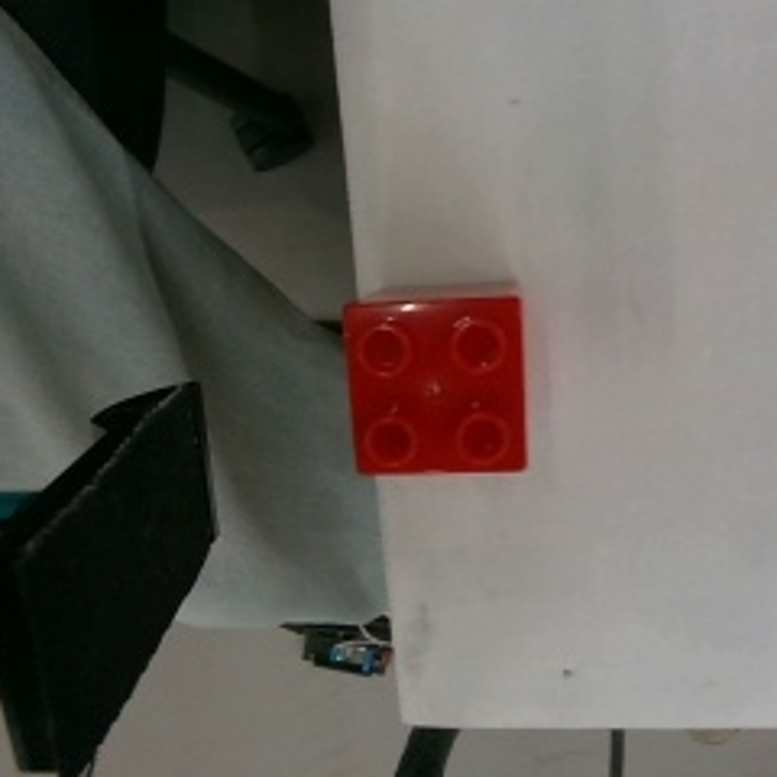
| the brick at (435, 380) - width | 31 mm |
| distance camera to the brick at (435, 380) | 125 mm |
